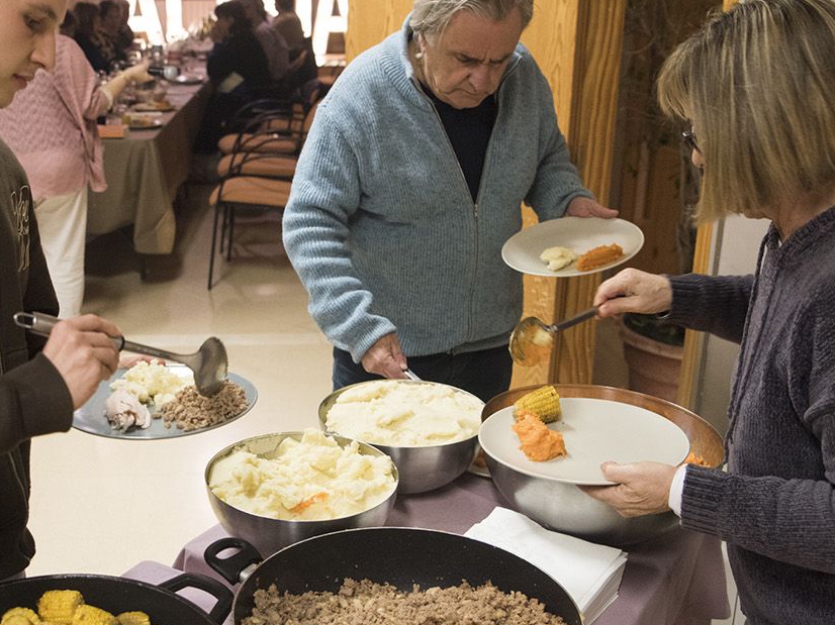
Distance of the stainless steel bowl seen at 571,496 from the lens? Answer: Approximately 5.5 feet
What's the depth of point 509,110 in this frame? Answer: Approximately 8.0 feet
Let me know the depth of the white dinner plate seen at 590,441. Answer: Approximately 6.2 feet
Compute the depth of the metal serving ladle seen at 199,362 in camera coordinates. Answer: Approximately 6.1 feet
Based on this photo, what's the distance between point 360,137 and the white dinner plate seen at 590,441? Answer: Approximately 2.4 feet
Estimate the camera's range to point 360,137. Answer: Approximately 7.7 feet
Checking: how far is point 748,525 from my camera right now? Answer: Approximately 5.1 feet
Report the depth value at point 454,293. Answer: Approximately 7.9 feet
